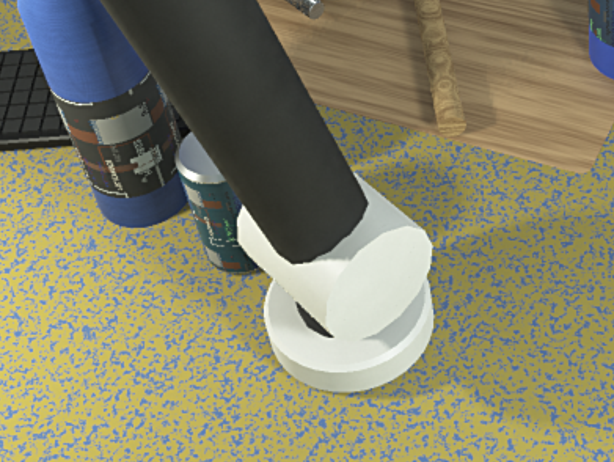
For this image, is the camera closer to point <217, 10> or not, when compared with point <148, 429>?
A. No
B. Yes
Answer: B
Taking point <382, 291> as the reference, how far behind it is point <118, 241> in depth?
A. 416 mm
B. 201 mm
Answer: B
Is point <93, 91> less than 1800 mm from the camera?
A. No
B. Yes
Answer: B
Depth reading at point <266, 296>?
A. 1923 mm
B. 1089 mm
Answer: B
Depth estimate for point <374, 260>, please.
A. 2653 mm
B. 1599 mm
C. 964 mm
Answer: C
